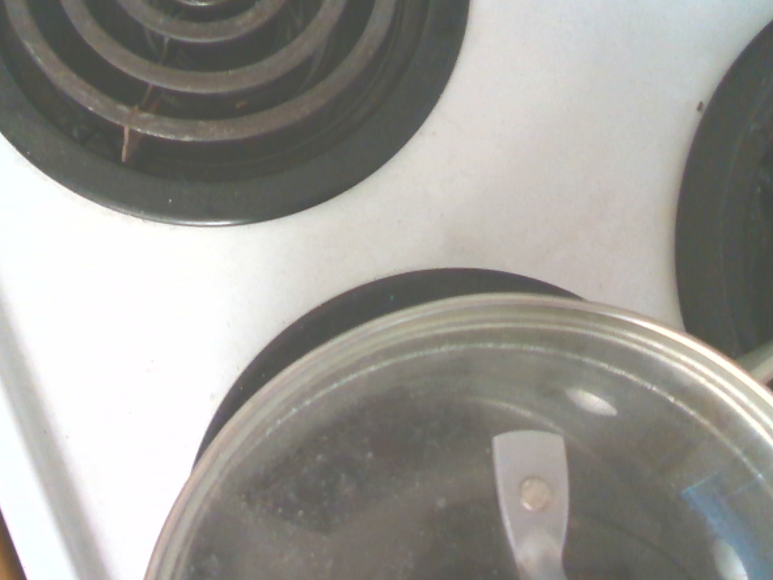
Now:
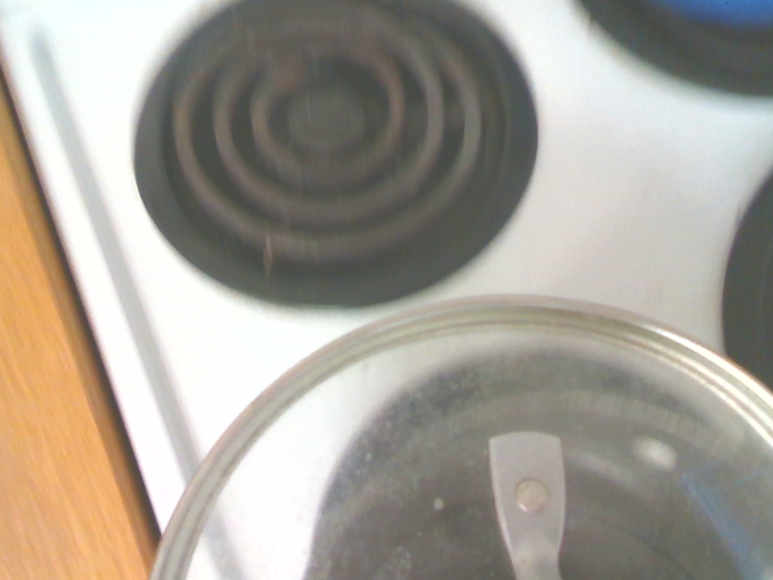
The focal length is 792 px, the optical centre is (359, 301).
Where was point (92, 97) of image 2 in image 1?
out of view
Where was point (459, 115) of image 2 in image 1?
out of view
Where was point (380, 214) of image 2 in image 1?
[272, 94]
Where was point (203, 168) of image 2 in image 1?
[40, 26]
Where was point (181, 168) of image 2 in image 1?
[11, 26]
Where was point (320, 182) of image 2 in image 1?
[194, 50]
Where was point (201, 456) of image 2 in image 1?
[46, 398]
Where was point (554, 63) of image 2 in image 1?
out of view
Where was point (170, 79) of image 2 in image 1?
out of view
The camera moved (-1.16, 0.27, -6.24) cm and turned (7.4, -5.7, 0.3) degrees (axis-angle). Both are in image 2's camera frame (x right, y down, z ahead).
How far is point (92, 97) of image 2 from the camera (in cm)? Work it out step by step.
In image 1: out of view, so can't triangulate
Estimated depth ≈ 37.2 cm
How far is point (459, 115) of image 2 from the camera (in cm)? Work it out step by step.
In image 1: out of view, so can't triangulate
Estimated depth ≈ 35.7 cm
